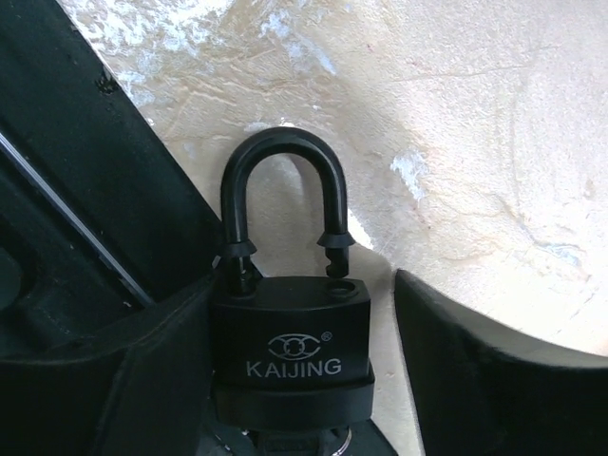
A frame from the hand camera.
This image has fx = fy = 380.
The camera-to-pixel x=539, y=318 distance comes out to 180 millimetres.
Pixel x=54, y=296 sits 119 millimetres from the camera.
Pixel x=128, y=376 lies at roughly 73 millimetres from the camera.
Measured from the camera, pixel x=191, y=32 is 114 millimetres away.
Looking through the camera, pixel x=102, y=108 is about 112 millimetres away.
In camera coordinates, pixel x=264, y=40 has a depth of 120 millimetres.
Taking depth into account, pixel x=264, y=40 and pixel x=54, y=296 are 107 millimetres apart.
